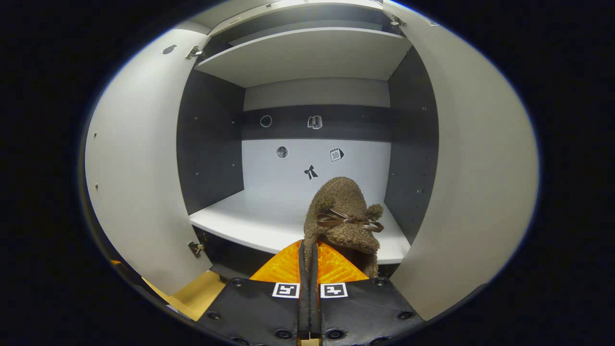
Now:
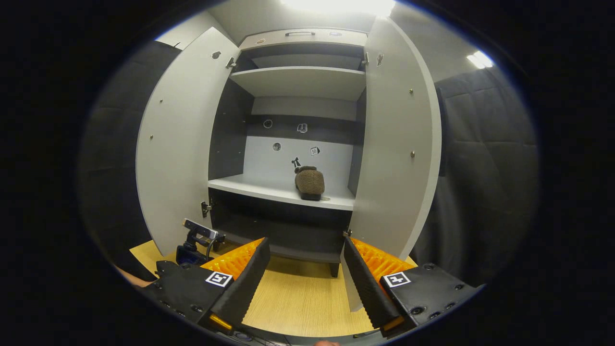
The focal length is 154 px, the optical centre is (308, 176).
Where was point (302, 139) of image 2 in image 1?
[316, 138]
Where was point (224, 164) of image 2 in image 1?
[211, 186]
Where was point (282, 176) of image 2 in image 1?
[294, 192]
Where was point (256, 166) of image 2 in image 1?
[259, 181]
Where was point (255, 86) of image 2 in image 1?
[239, 73]
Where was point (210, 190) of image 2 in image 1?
[196, 229]
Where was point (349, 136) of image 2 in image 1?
[383, 130]
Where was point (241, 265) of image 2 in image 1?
moved
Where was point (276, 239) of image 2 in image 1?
hidden
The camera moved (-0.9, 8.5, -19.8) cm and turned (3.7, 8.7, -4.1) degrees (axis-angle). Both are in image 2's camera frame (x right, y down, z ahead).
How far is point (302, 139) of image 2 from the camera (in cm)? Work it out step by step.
Same point in image 1: (316, 138)
Lens distortion: too large to triangulate
Estimated depth ≈ 65.0 cm
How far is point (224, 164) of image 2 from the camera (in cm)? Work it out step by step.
Same point in image 1: (211, 186)
Lens distortion: too large to triangulate
Estimated depth ≈ 51.8 cm
